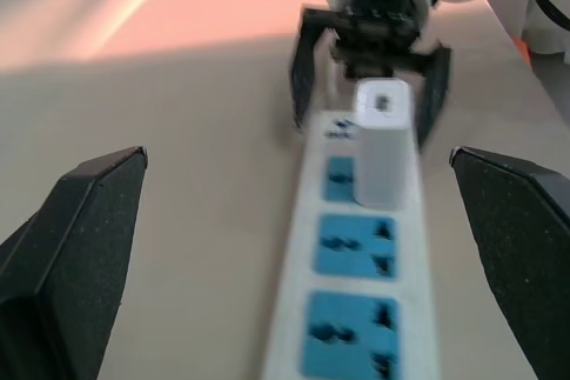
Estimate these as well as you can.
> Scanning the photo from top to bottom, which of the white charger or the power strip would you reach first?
the white charger
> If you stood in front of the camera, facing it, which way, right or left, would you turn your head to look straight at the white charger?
left
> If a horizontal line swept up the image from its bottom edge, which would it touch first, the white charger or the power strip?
the power strip
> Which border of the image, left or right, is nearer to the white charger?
right
